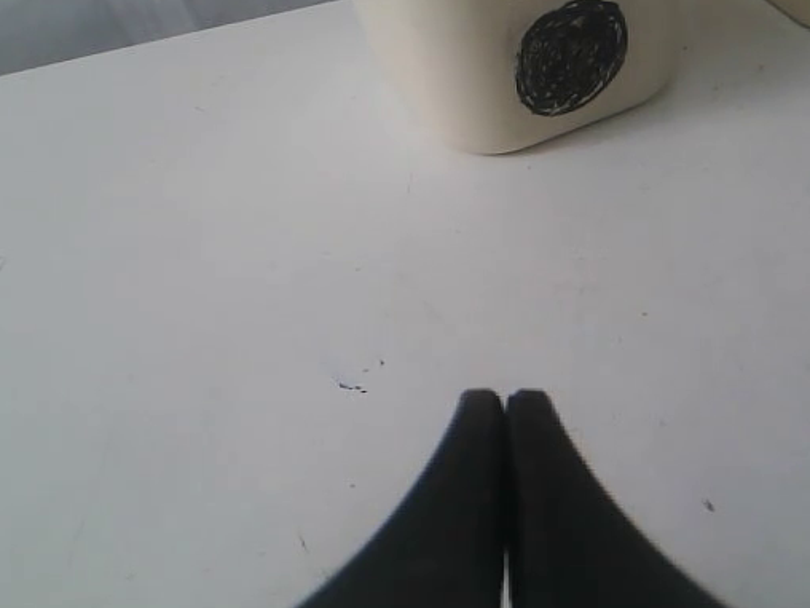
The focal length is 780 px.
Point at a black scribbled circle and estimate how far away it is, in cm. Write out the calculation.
Location: (571, 53)
Edge pixels: (516, 85), (625, 28)
Span in pixels = sqrt((625 - 516)^2 + (85 - 28)^2) = 123 px
True span ≈ 6.8 cm
Distance = focal length * true span / span in pixels = 780 * 6.8 / 123 = 43.1 cm
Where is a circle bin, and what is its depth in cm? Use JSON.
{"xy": [507, 61], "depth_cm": 41.8}
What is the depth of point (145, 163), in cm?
53.7
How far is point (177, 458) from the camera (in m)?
0.328
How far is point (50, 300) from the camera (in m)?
0.433
